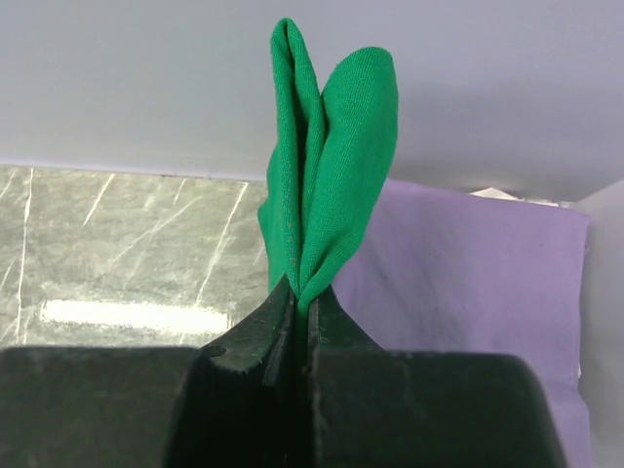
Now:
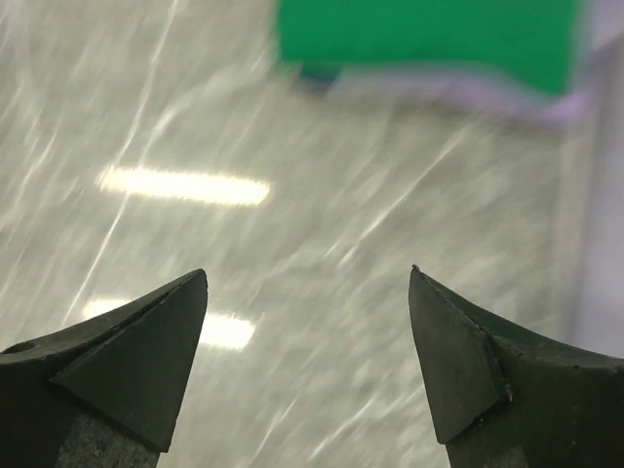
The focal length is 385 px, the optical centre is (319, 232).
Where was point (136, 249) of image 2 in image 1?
out of view
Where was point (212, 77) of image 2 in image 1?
hidden
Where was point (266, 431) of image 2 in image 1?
out of view
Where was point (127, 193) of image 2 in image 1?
out of view
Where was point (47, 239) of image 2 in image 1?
out of view
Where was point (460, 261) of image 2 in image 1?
out of view
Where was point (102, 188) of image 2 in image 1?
out of view
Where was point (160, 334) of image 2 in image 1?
on the gripper
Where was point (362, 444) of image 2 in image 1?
out of view
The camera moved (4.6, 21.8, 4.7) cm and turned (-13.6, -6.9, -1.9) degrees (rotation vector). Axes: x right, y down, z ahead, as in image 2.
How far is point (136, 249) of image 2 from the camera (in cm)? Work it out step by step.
Same point in image 1: out of view, so can't triangulate
Depth ≈ 36.7 cm
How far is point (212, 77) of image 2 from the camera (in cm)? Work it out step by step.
Same point in image 1: hidden, so can't triangulate
Depth ≈ 35.7 cm
